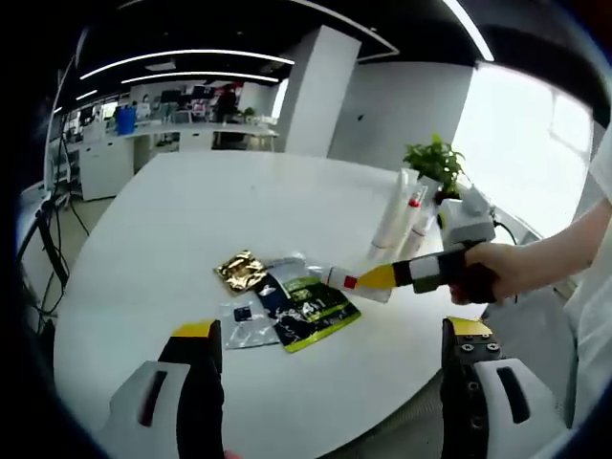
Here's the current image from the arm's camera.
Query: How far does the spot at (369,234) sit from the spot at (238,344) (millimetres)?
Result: 380 millimetres
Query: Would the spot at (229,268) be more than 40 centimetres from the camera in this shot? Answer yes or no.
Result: no
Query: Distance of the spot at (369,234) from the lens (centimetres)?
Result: 48.3 centimetres
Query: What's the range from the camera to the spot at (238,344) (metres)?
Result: 0.184 metres
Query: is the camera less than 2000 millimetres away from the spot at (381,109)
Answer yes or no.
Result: no
